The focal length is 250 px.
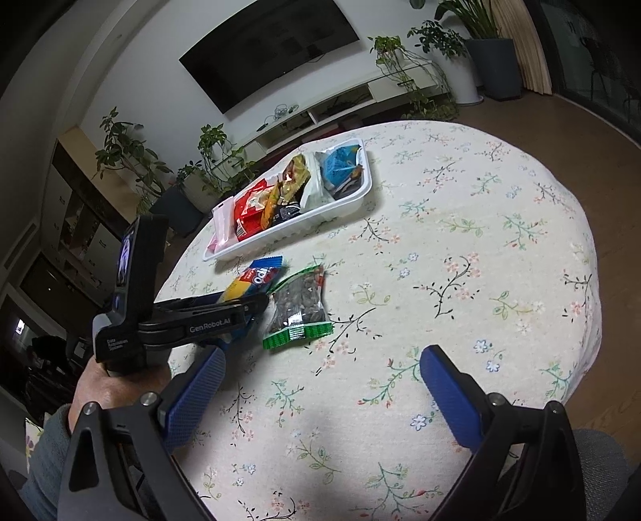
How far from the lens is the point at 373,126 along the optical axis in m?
0.454

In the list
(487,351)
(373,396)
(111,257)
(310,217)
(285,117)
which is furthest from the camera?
(111,257)

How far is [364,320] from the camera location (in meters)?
0.187

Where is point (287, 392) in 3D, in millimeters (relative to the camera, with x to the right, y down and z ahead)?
(-27, 90, 179)

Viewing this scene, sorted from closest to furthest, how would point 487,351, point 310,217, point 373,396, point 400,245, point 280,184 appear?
point 487,351 → point 373,396 → point 400,245 → point 310,217 → point 280,184

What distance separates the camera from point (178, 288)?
43.0 cm

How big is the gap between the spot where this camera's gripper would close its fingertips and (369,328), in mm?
62

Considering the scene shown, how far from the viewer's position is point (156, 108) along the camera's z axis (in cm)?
155.9

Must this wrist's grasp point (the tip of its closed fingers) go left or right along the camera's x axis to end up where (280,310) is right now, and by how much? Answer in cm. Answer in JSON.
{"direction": "left", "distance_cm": 3.8}

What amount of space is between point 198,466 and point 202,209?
244.7 cm

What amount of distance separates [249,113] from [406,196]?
218.6cm

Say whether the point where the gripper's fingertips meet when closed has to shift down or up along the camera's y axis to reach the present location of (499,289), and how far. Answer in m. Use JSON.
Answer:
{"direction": "up", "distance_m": 0.029}

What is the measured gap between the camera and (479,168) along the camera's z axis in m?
0.221

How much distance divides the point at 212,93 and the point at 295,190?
7.158 feet

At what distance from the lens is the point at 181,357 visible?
28.5 cm

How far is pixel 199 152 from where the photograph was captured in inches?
77.80

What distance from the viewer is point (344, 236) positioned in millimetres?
264

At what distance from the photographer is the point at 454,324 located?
0.146 metres

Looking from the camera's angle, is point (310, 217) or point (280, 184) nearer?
point (310, 217)

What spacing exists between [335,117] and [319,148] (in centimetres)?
147.0

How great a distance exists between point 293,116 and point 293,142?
0.301 meters

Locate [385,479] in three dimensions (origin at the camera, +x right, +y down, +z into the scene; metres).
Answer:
(0.037, 0.116, 0.104)

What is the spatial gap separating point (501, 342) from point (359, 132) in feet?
1.639

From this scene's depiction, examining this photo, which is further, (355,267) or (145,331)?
(355,267)

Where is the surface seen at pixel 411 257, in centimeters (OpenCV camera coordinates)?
(7.8, -1.9, 20.1)

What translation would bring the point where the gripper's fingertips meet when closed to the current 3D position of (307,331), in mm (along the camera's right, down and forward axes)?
(-12, 7, 70)
